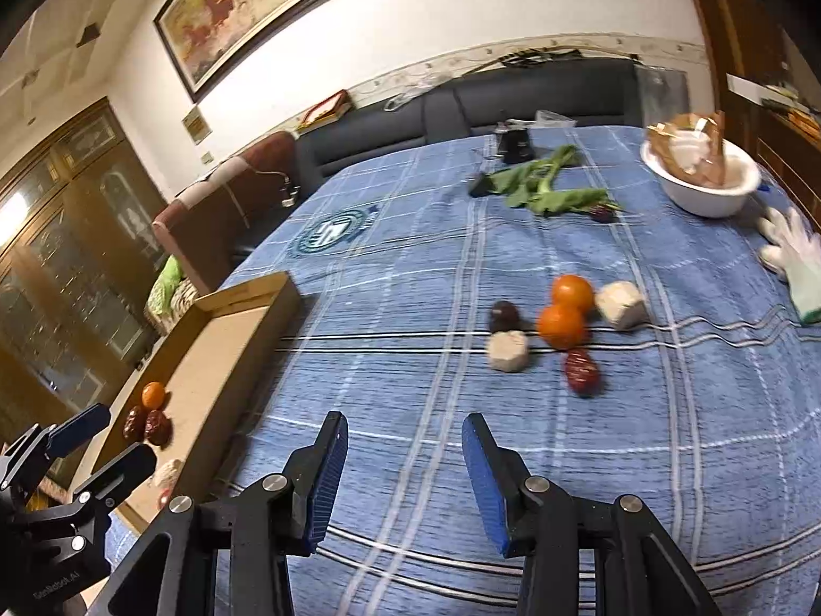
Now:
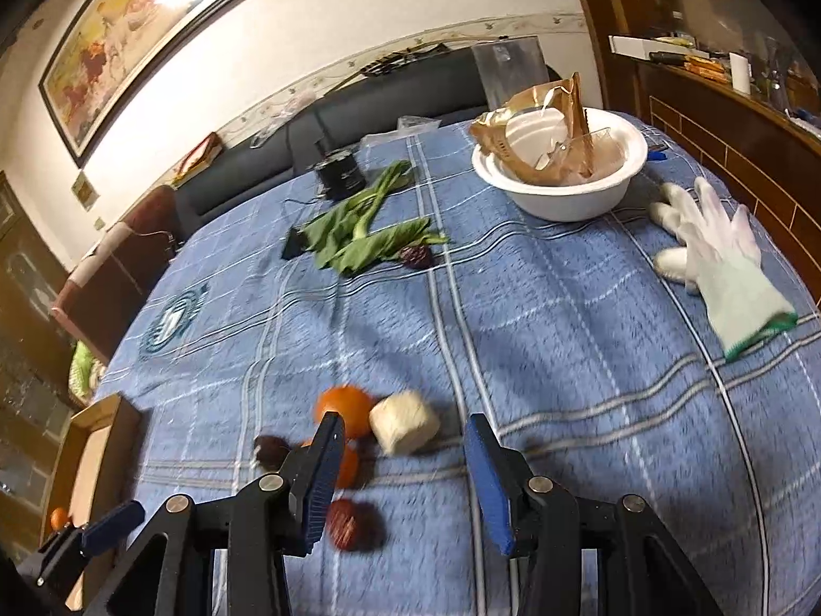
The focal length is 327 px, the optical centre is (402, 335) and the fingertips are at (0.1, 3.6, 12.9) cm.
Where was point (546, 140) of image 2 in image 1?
[695, 154]
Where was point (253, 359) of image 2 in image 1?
[459, 259]
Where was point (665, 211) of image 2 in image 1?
[767, 224]
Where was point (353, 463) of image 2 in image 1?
[584, 327]
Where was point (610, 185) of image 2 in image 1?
[736, 194]
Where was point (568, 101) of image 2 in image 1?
[712, 130]
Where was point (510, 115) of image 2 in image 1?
[673, 129]
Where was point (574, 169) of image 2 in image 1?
[711, 179]
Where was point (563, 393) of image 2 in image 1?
[710, 313]
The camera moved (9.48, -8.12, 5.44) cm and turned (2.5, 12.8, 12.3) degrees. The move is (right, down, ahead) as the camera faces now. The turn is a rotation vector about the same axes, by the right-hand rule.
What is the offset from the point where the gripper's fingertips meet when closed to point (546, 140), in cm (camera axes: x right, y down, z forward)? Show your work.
Match in image 1: (695, 154)
Lens distortion: too large to triangulate
Estimated depth ≈ 20.7 cm
Right of the camera ≈ 11.5 cm
Down from the camera ≈ -15.5 cm
Offset = (right, down, depth) − fingertips = (11.5, -15.5, 20.7) − (0.1, 3.6, 12.9) = (11.4, -19.1, 7.8) cm
If I closed now, would that point be between the fingertips? no
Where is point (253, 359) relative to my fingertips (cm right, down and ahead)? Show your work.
Match in image 1: (459, 259)
Lens distortion: too large to triangulate
Estimated depth ≈ 25.2 cm
Right of the camera ≈ -12.4 cm
Down from the camera ≈ 2.0 cm
Offset = (right, down, depth) − fingertips = (-12.4, 2.0, 25.2) − (0.1, 3.6, 12.9) = (-12.5, -1.6, 12.3) cm
If I closed now, would that point be between the fingertips? no
